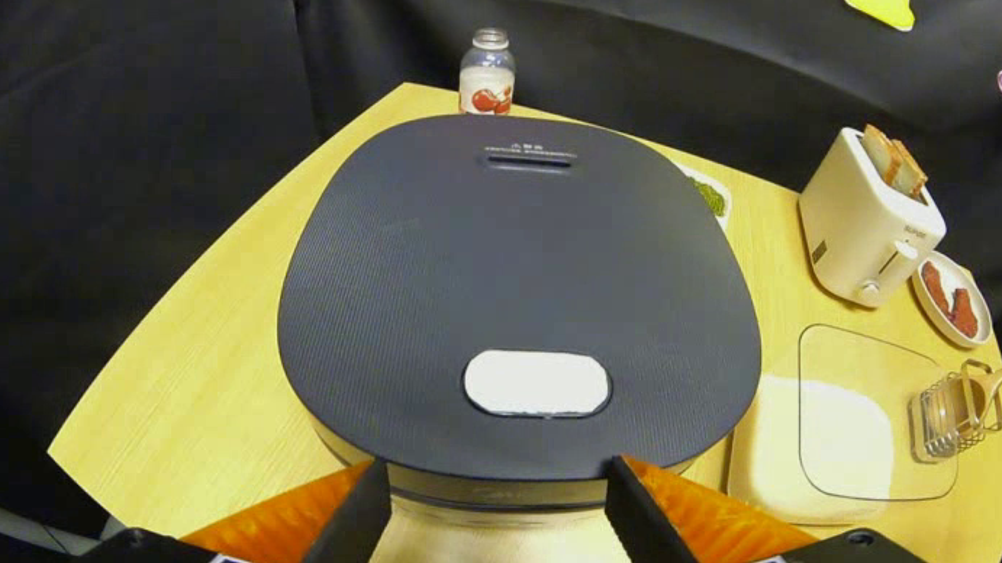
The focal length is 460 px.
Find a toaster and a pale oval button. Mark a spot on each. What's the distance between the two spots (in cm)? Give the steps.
Toaster: at (870, 225), depth ≈ 37.3 cm
Pale oval button: at (515, 382), depth ≈ 14.8 cm
Difference in the image plane ≈ 37.8 cm
Depth difference = 37.3 − 14.8 = 22.5 cm
Total distance = √(difference in the image plane² + depth difference²) = √(37.8² + 22.5²) = 44.0 cm
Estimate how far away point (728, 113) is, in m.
0.633
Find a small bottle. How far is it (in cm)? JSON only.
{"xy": [490, 70], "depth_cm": 42.6}
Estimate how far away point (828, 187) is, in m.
0.474
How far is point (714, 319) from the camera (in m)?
0.173
